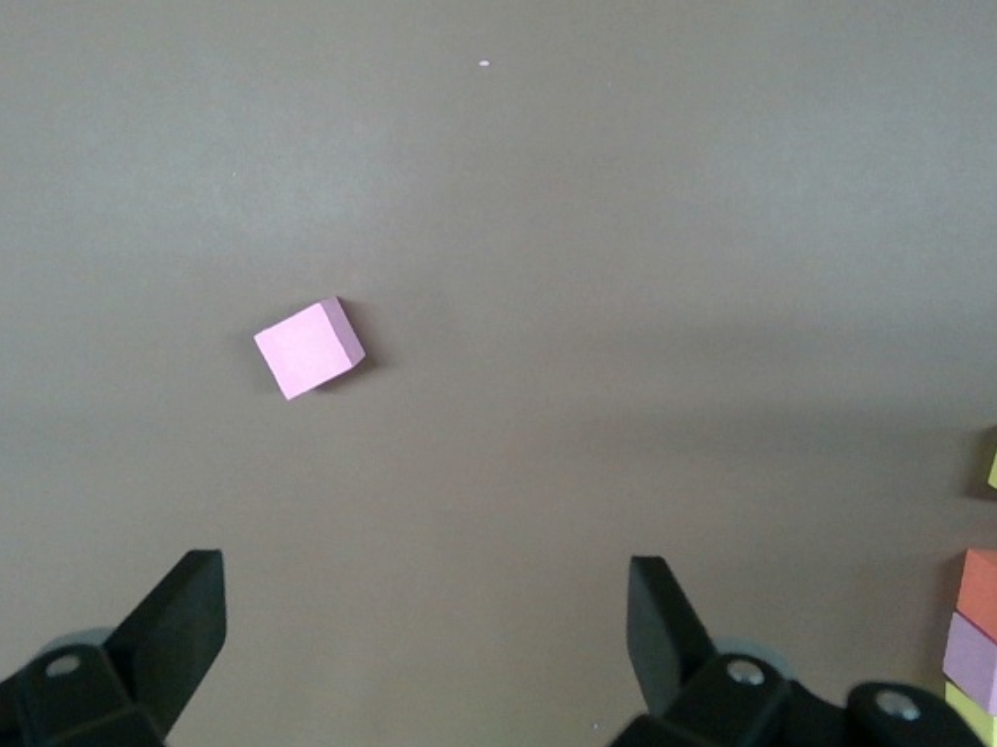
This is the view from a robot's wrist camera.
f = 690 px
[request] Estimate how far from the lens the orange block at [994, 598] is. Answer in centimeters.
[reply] 58.0 centimeters
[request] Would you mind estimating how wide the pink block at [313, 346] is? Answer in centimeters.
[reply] 7.2 centimeters
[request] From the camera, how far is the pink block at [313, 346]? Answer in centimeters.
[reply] 55.5 centimeters
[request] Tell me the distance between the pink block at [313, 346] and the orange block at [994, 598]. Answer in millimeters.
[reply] 612 millimeters
